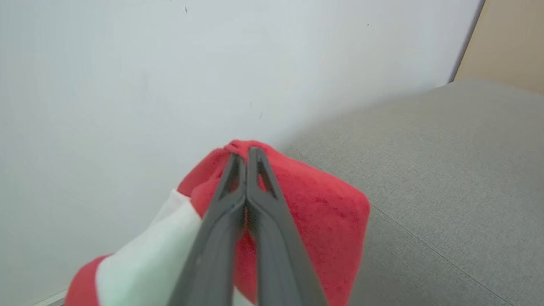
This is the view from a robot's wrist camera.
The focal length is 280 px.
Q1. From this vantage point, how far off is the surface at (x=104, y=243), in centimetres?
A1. 54.5 centimetres.

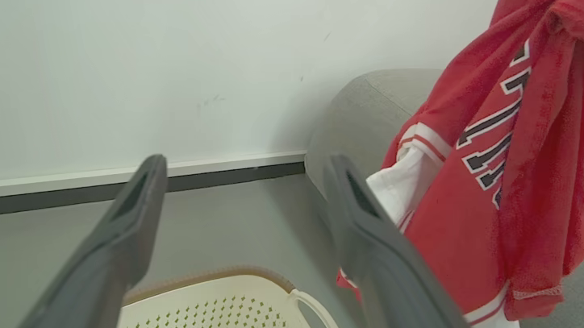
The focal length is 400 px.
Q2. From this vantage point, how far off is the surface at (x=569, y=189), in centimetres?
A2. 27.5 centimetres.

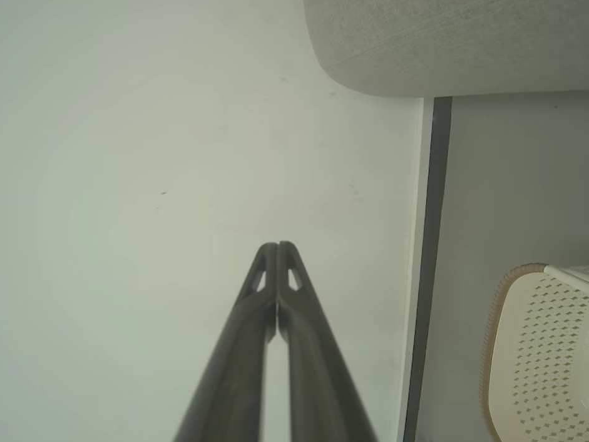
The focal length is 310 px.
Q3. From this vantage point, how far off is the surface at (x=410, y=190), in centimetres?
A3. 66.2 centimetres.

